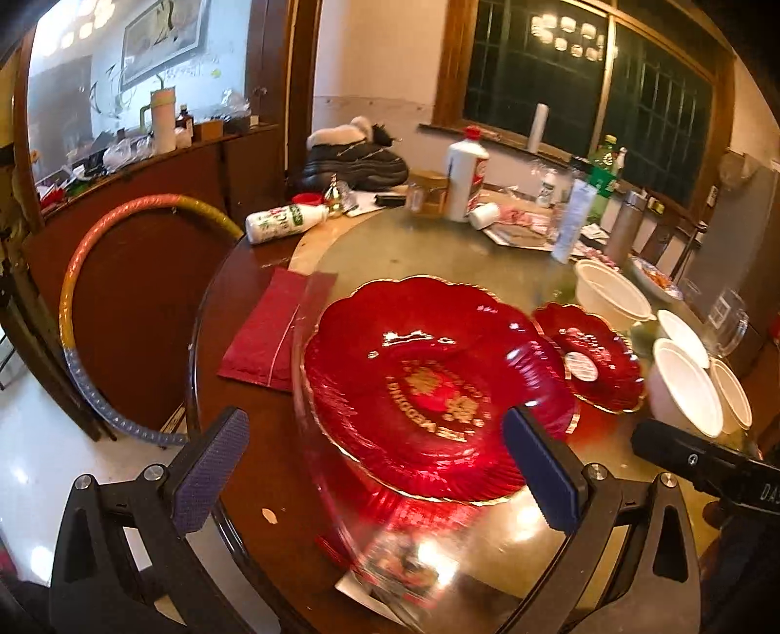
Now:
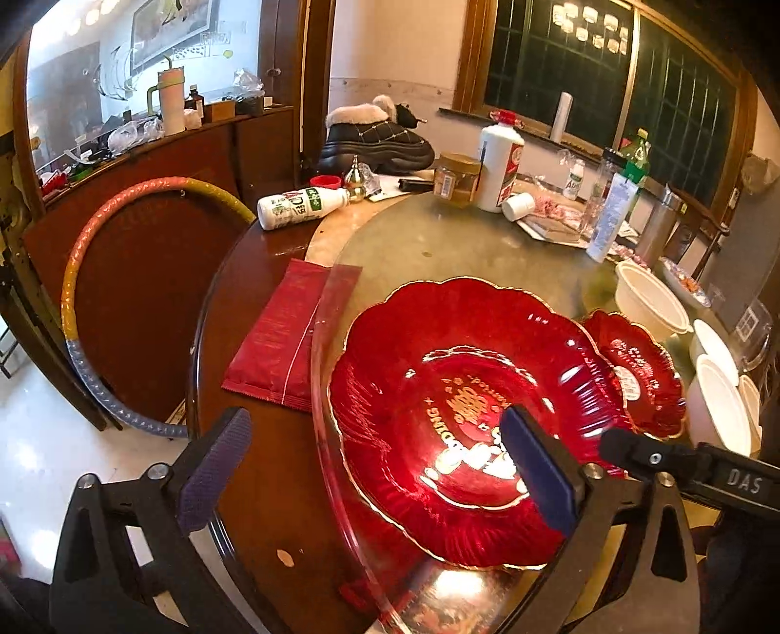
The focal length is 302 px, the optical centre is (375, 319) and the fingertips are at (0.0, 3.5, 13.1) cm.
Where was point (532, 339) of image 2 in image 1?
[480, 326]
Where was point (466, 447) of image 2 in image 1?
[422, 415]
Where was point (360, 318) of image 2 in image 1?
[327, 311]
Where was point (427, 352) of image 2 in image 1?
[387, 338]
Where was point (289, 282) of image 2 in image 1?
[274, 288]
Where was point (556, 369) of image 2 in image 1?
[502, 350]
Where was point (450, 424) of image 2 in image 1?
[408, 396]
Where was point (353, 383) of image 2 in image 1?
[323, 364]
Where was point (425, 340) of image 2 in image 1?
[385, 328]
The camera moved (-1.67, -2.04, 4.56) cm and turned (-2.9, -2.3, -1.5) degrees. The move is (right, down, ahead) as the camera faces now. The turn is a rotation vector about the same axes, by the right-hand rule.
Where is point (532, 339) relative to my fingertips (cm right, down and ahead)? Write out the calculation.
Same point in image 1: (480, 326)
Lens distortion: too large to triangulate
Depth by eye ~ 21.6 cm
Right of the camera ~ 12.5 cm
Down from the camera ~ 1.6 cm
From the fingertips = (right, down, depth) - fingertips = (12.5, 1.6, 21.6) - (0.0, 3.5, 13.1) = (12.5, -1.9, 8.5) cm
If I closed now, would that point be between the fingertips? no
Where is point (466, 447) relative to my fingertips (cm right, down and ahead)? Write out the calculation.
Same point in image 1: (422, 415)
Lens distortion: too large to triangulate
Depth by eye ~ 17.6 cm
Right of the camera ~ 5.9 cm
Down from the camera ~ 8.3 cm
From the fingertips = (right, down, depth) - fingertips = (5.9, 8.3, 17.6) - (0.0, 3.5, 13.1) = (5.9, 4.8, 4.5) cm
If I closed now, would that point be between the fingertips? no
